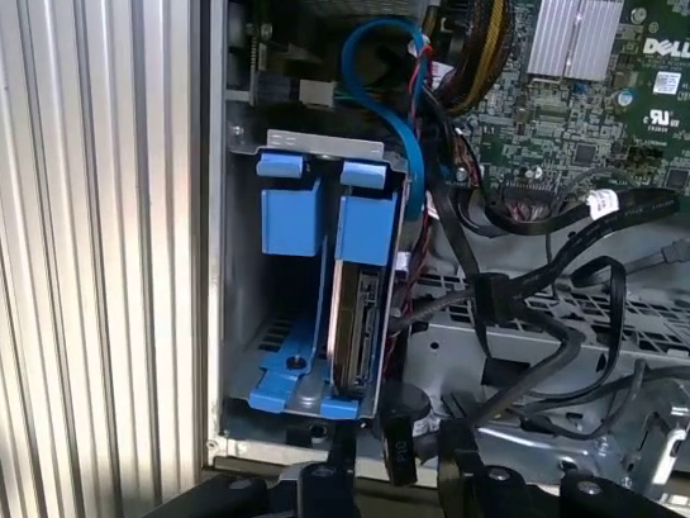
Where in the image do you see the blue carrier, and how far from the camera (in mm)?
(366, 226), 195 mm

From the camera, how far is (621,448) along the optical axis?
246 mm

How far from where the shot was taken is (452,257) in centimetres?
34.6

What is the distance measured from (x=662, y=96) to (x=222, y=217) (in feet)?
0.864

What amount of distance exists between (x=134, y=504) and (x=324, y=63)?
43.5 centimetres

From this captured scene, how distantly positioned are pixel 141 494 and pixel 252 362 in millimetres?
303

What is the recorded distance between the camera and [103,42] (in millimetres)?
341

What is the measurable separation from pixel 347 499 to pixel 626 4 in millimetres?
305

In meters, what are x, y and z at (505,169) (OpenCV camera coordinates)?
(0.101, -0.056, 0.313)

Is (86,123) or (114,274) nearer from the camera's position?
(86,123)

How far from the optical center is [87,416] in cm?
43.8

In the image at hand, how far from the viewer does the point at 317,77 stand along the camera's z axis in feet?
0.803

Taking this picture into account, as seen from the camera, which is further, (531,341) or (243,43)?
(531,341)

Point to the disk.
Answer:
(361, 328)

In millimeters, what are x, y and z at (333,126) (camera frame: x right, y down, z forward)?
(-5, -65, 247)

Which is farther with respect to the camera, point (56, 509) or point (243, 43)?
point (56, 509)

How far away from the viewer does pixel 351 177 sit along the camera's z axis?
18.6 centimetres

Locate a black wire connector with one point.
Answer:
[401,431]

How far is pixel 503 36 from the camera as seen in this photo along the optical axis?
8.74 inches

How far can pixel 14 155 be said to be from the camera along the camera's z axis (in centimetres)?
37.6
